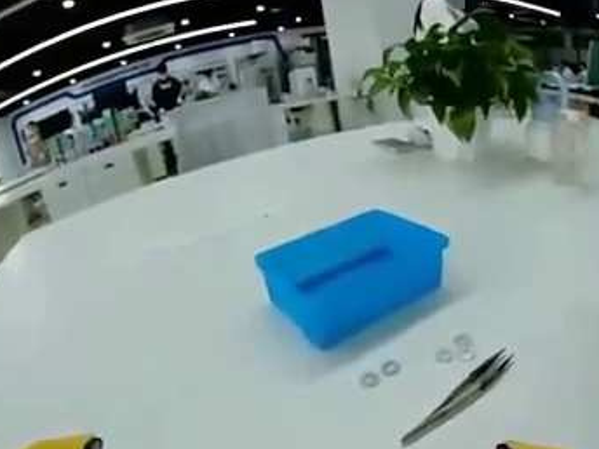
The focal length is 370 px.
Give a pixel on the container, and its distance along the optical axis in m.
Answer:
(352,272), 0.414 m

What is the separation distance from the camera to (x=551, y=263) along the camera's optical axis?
1.180ft

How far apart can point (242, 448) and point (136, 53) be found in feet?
18.525

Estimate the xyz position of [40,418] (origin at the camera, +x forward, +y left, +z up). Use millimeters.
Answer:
(263, 263, -185)

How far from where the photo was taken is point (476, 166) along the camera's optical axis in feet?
2.339

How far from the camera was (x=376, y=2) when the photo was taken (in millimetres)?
2626

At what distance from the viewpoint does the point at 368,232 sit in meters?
0.440

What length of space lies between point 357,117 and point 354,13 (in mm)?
1033

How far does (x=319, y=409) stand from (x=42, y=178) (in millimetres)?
2868

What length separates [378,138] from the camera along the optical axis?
3.484 feet

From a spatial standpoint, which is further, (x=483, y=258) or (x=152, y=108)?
(x=152, y=108)

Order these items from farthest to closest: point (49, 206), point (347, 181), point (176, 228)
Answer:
1. point (49, 206)
2. point (347, 181)
3. point (176, 228)

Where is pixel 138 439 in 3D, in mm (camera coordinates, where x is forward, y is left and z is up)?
(240, 133, -170)

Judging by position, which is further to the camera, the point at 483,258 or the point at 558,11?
the point at 558,11

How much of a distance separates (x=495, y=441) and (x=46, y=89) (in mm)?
6139

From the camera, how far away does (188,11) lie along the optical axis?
14.694 feet

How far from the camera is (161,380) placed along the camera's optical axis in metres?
0.304

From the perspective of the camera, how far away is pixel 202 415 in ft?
0.855
